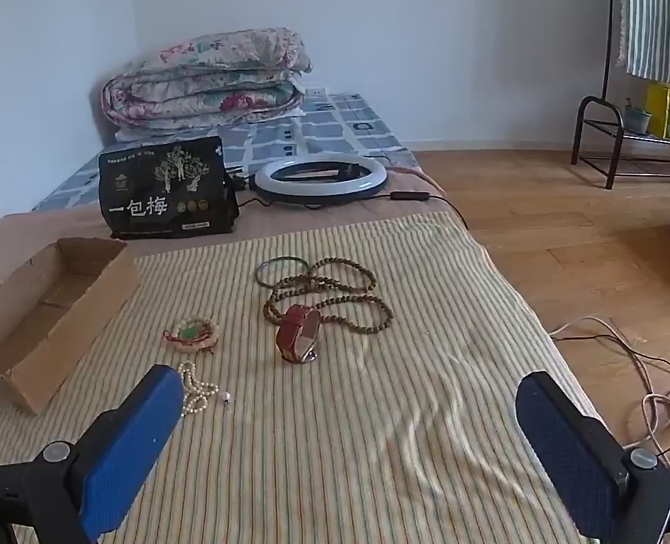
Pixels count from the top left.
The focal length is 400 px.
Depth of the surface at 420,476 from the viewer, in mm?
286

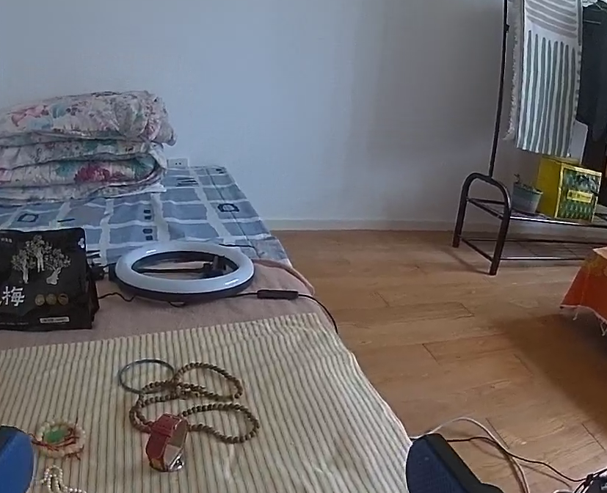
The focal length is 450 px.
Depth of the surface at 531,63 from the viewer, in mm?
1710

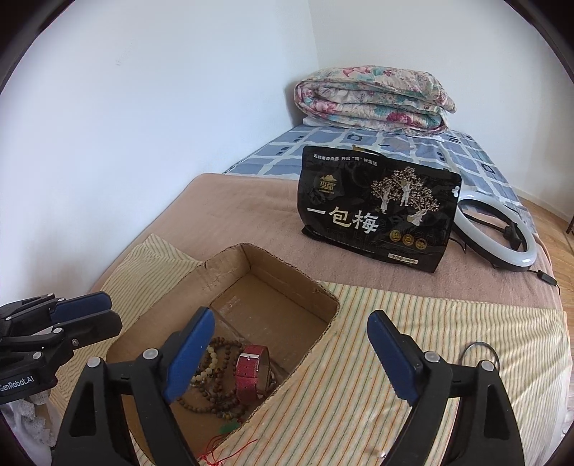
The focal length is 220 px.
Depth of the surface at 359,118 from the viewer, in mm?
849

